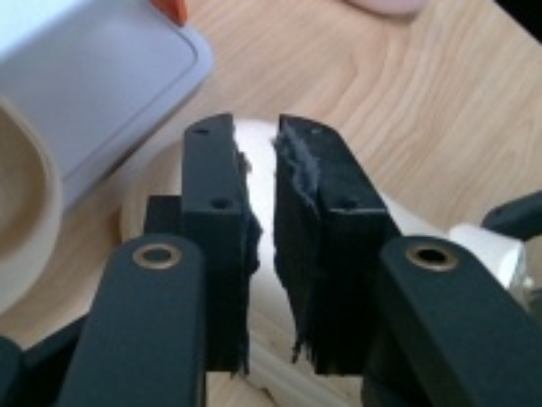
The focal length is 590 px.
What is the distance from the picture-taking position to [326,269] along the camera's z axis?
8.4cm

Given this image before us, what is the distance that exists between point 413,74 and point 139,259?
39.0 centimetres

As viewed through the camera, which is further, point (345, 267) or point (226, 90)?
point (226, 90)

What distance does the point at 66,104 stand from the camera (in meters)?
0.276

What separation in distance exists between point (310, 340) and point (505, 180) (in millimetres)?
372

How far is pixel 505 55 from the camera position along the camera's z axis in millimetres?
500

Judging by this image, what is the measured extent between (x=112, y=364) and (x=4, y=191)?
17.4 cm

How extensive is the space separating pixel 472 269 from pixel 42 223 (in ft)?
0.513

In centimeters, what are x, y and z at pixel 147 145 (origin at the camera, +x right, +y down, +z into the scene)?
(-6.5, -3.0, 30.1)

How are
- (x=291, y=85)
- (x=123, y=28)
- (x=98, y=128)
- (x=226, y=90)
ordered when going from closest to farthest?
(x=98, y=128)
(x=123, y=28)
(x=226, y=90)
(x=291, y=85)

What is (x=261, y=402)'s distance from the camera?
0.895ft

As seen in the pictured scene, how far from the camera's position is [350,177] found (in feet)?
0.292

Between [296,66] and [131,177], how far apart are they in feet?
0.479

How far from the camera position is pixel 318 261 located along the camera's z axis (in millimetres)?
84

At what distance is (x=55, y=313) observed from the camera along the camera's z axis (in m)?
0.244

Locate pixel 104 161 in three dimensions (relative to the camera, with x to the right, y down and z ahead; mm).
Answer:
(-80, -20, 274)

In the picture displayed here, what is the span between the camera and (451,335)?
64mm

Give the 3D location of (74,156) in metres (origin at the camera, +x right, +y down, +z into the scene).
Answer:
(-0.093, -0.022, 0.267)

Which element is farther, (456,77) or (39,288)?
(456,77)

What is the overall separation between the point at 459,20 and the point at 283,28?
0.595 ft

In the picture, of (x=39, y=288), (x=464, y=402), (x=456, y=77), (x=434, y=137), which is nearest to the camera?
(x=464, y=402)

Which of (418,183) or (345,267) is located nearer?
(345,267)

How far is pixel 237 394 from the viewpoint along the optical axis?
269 mm
